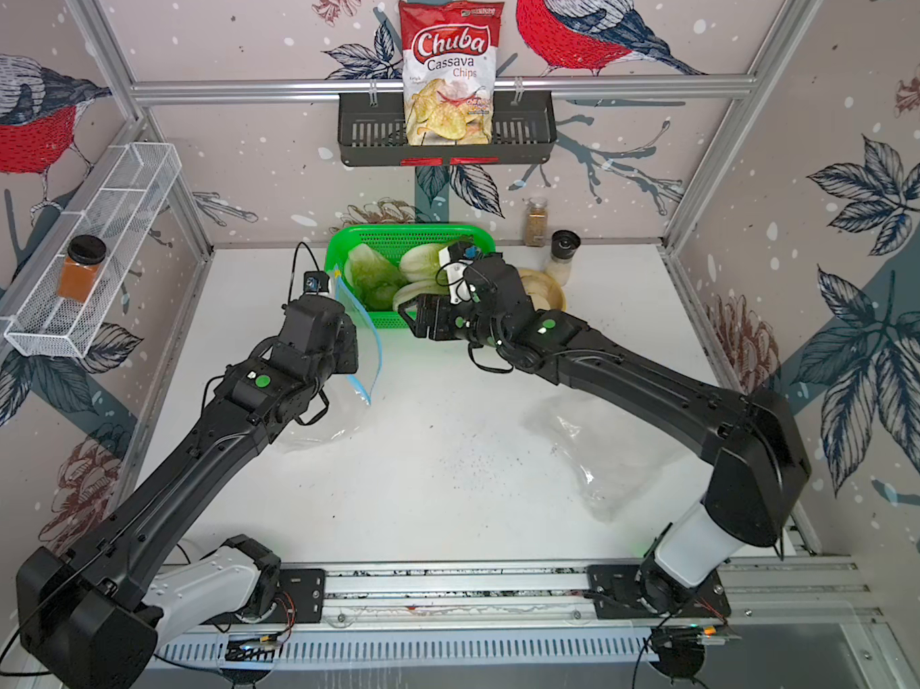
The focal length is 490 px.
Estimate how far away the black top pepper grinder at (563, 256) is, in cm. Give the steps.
Opposite edges: (560, 284), (566, 229)
True size ≈ 12.6 cm
Size in pixels = √((566 − 560)² + (284 − 229)²) = 55 px
Depth = focal length × true size / size in pixels = 490 × 12.6 / 55 = 112.3 cm
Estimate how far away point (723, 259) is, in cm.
111.6
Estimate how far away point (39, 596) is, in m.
0.38
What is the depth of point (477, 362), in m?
0.70
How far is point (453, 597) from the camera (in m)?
0.76
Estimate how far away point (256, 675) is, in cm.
69.6
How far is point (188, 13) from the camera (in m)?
0.86
